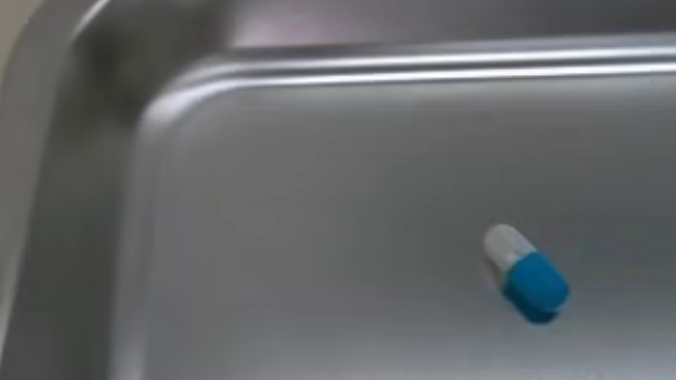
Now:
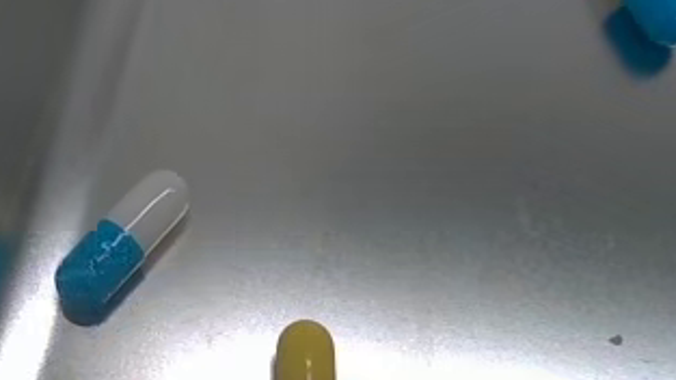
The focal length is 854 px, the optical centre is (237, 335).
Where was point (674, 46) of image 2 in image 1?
[554, 309]
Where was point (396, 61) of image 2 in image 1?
[338, 367]
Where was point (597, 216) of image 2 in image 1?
out of view
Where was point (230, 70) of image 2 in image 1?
out of view
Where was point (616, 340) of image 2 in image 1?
out of view
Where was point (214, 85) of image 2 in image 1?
out of view
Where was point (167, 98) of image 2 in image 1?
out of view
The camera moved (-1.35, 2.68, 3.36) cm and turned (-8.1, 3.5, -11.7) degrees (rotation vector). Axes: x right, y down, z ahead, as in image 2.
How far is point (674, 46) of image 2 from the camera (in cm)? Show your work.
Same point in image 1: (554, 309)
Lens distortion: too large to triangulate
Depth ~ 12.8 cm
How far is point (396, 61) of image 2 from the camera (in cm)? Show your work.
Same point in image 1: (338, 367)
Lens distortion: small
Corrected for the turn = (338, 367) rotated by (8.1, -3.5, 11.7) degrees = (290, 261)
Shift in y = 261 - 61 = 200 px
Pixels from centre = 261 - 335 = -74 px
Depth = (focal length * move down - pixels from centre * move ahead) / shift = (854 * 2.68 - (-74) * 3.36) / 200 = (2288.72 - (-248.64)) / 200 = 2537.36 / 200 = 12.7 cm
